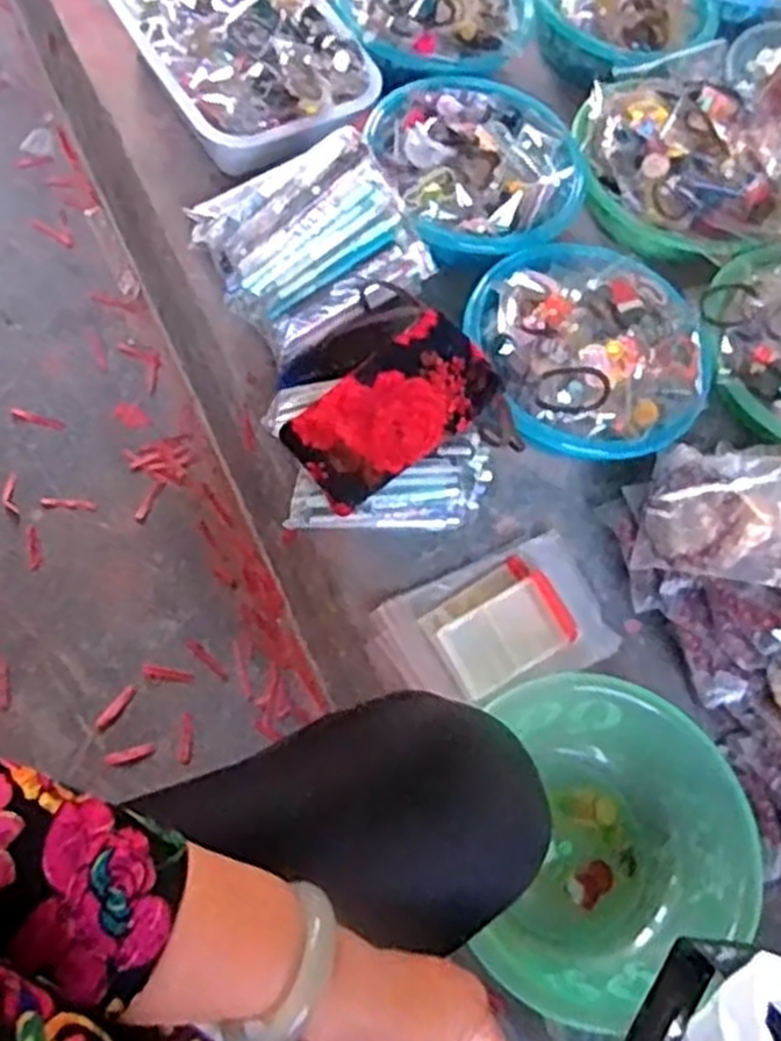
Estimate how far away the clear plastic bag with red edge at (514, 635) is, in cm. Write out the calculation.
Edge pixels: (451, 668), (563, 601)
Real size ≈ 11.0 cm
Size in the image = √((563 - 451)² + (668 - 601)²) = 131 px
Focal length ≈ 900 px
Distance from the camera = focal length × real size / size in the image = 900 × 11.0 / 131 = 75.6 cm
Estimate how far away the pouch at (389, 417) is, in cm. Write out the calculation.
Edge pixels: (294, 457), (463, 333)
Real size ≈ 17.7 cm
Size in the image = √((463 - 294)² + (457 - 333)²) = 210 px
Distance from the camera = focal length × real size / size in the image = 900 × 17.7 / 210 = 75.9 cm
